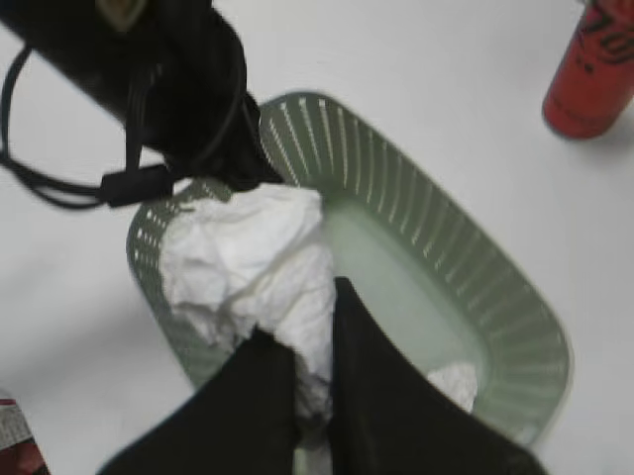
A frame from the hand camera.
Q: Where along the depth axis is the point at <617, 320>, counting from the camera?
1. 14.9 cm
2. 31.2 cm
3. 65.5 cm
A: 2
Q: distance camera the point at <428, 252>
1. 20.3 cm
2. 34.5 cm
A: 2
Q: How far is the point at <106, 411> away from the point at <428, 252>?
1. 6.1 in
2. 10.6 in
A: 2
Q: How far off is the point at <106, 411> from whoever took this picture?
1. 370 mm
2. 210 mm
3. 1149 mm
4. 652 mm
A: 1
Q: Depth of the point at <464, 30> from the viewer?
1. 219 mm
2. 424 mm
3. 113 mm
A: 2
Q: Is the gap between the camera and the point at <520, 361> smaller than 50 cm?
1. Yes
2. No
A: 1
